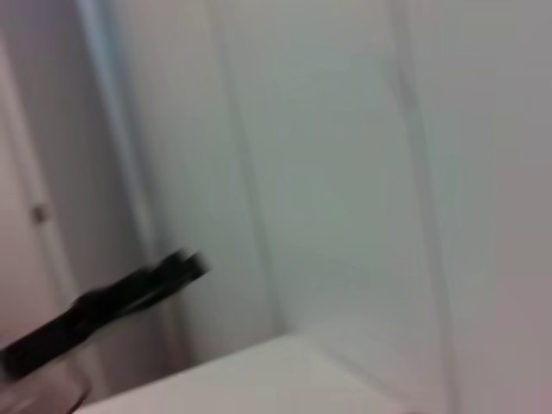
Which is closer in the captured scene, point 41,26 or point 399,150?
point 399,150

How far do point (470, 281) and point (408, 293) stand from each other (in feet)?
0.274

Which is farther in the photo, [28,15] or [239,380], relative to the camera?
[28,15]

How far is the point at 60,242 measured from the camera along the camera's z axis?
114.3cm

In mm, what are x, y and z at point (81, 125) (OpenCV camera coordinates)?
(-463, -191, 1216)

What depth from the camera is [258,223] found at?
2.507 ft

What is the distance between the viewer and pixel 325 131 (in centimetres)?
54.7

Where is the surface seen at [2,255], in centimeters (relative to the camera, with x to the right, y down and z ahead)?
(-61.4, 10.4, 115.7)

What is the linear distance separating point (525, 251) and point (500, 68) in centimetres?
12.3

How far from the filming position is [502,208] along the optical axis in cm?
36.6

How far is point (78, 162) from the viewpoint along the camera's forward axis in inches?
47.31

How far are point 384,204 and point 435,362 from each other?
0.487 ft

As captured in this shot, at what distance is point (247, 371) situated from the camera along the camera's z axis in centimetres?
68.3

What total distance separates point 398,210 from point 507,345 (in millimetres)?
141

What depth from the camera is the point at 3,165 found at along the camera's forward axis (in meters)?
1.115

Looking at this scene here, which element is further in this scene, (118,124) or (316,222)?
(118,124)

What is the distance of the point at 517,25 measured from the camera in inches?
12.85

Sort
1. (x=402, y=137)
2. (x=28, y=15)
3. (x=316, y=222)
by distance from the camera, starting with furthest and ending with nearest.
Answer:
(x=28, y=15) > (x=316, y=222) > (x=402, y=137)

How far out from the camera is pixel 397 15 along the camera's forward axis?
16.37 inches

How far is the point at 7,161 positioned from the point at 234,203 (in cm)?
58.9

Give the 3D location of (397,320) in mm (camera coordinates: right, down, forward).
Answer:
(112, 109, 509)

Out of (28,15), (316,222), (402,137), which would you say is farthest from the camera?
(28,15)

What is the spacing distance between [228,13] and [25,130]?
624mm
